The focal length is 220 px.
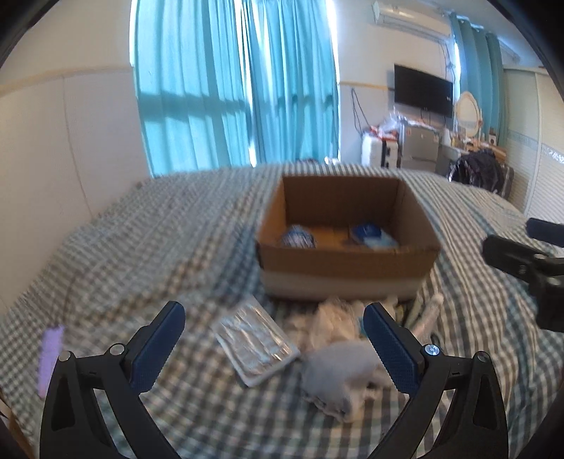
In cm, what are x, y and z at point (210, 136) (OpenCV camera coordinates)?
(-42.5, -70.6, 128.6)

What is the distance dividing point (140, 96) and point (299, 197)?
2.846 feet

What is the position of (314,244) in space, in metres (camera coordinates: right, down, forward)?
(0.057, 0.004, 0.306)

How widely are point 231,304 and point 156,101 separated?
1.019 m

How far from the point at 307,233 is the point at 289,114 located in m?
2.188

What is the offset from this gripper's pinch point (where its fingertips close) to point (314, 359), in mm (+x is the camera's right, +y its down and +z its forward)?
(38, 76, 51)

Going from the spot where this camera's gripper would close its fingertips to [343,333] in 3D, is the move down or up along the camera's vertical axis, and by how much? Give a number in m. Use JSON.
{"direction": "down", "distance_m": 0.059}

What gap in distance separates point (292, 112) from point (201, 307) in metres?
2.306

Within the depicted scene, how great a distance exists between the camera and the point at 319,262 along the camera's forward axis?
226 mm

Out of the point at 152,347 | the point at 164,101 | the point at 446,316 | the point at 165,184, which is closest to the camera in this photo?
the point at 152,347

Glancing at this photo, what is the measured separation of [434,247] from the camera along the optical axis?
7.48 inches

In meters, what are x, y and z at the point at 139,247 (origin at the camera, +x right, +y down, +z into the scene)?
(-0.286, 0.012, 0.398)

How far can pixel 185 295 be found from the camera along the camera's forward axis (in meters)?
0.298

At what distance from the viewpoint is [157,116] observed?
79.8cm

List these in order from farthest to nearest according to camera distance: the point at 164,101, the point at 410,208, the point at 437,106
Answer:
the point at 437,106 → the point at 164,101 → the point at 410,208

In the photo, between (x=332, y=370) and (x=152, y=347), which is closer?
(x=152, y=347)

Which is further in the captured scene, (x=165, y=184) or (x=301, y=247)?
(x=165, y=184)

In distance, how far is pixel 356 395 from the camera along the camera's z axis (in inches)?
5.33

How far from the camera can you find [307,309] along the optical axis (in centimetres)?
27.8

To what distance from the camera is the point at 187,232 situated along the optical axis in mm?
419

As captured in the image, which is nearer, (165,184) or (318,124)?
(165,184)

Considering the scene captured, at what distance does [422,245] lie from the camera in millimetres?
240

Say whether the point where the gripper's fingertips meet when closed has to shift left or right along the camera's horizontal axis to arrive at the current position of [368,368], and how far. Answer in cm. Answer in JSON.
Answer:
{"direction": "right", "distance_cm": 7.9}

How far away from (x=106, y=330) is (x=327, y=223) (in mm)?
414

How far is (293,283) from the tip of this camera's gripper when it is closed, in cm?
12.8

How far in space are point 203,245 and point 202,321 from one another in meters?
0.153

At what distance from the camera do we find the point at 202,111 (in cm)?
113.8
